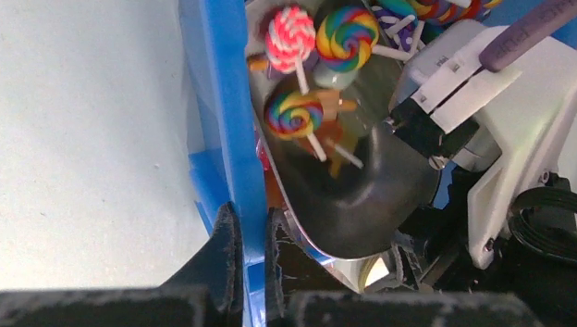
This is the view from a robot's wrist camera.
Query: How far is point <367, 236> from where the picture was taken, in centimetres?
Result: 22.2 centimetres
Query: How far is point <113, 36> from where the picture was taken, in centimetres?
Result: 19.7 centimetres
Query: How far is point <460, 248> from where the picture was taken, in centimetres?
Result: 14.8 centimetres
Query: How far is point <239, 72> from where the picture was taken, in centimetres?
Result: 11.2 centimetres
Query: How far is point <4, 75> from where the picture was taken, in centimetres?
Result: 18.4 centimetres
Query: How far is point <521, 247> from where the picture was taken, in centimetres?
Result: 15.1 centimetres
